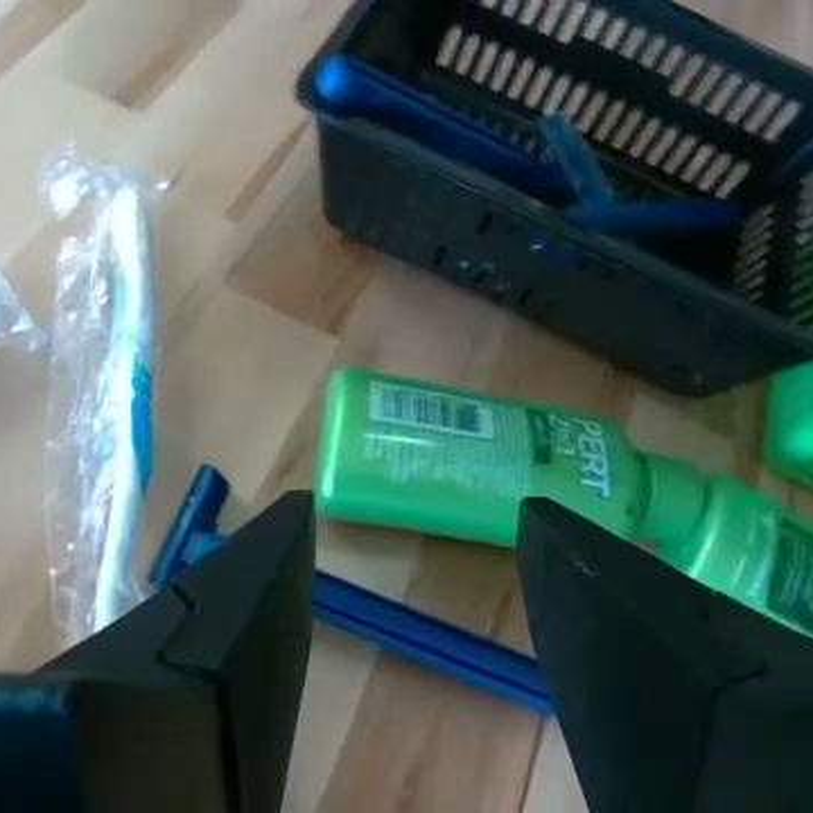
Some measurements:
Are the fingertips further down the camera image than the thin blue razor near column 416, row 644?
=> no
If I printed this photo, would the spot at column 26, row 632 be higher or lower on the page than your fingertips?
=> lower
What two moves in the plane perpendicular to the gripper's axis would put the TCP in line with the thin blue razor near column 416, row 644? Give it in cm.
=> right by 0.5 centimetres, then down by 5.3 centimetres
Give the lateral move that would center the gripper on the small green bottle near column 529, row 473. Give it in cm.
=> right by 3.2 centimetres
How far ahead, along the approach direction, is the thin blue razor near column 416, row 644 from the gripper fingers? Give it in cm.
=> around 4.4 centimetres
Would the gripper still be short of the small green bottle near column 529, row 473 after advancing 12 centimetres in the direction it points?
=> no
